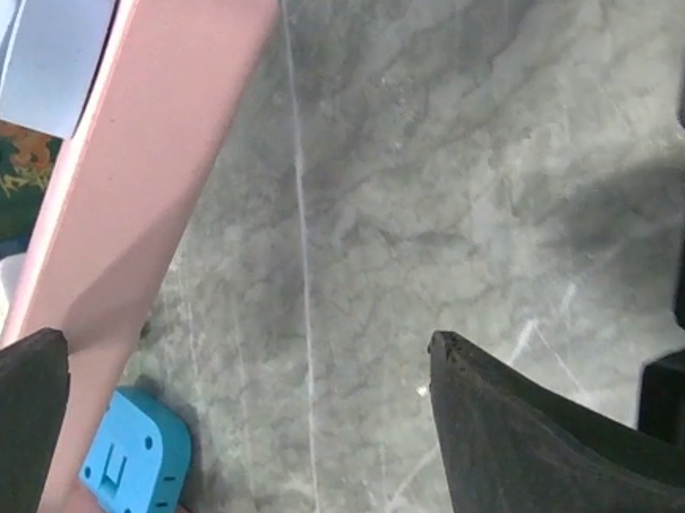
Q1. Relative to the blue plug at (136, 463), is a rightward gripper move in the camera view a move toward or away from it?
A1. away from

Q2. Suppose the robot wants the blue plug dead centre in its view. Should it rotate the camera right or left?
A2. left

